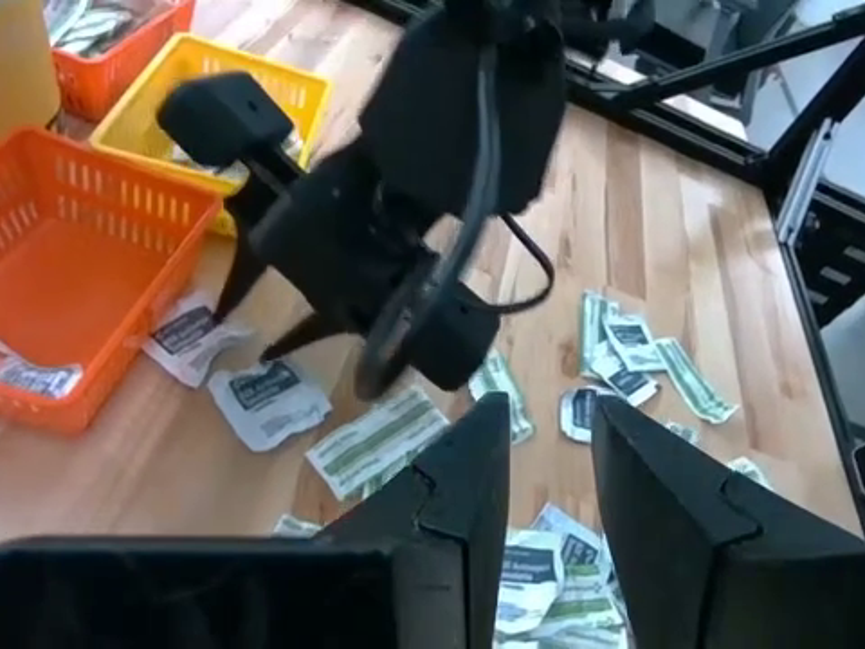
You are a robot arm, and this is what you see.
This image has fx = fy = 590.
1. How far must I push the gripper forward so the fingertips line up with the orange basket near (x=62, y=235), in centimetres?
24.5 centimetres.
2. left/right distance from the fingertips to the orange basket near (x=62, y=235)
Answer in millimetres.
272 millimetres to the left.
